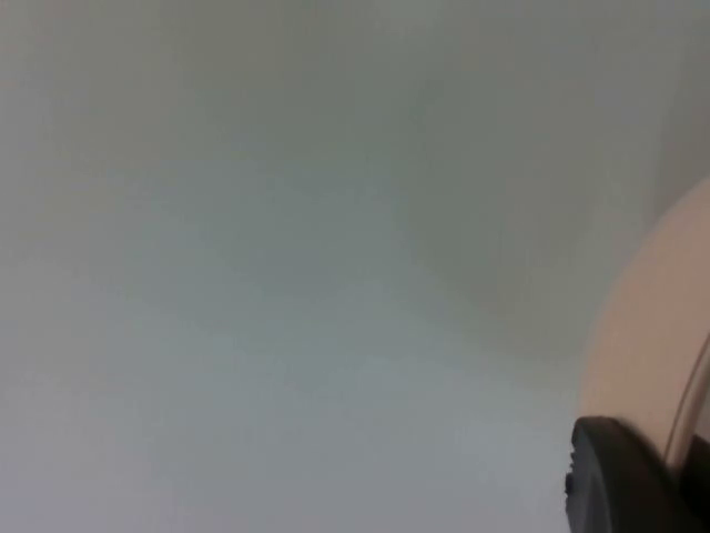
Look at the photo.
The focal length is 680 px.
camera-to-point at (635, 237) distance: 24 centimeters
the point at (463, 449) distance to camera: 25 centimeters
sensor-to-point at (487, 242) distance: 24 centimeters
